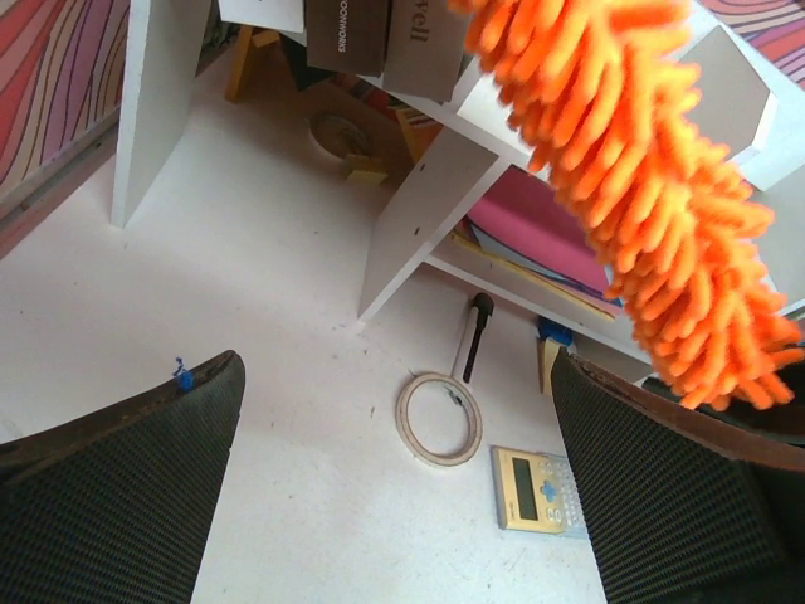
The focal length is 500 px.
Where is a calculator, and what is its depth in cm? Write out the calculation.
Position in the image: (535, 485)
Endpoints: (534, 532), (544, 453)
Apparent span = √((544 - 534)² + (532 - 453)²) = 80 px
Real span ≈ 8.2 cm
Distance from the camera = focal length × real span / apparent span = 500 × 8.2 / 80 = 51.2 cm
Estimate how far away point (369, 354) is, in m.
0.504
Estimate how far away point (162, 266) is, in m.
0.444
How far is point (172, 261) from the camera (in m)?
0.452
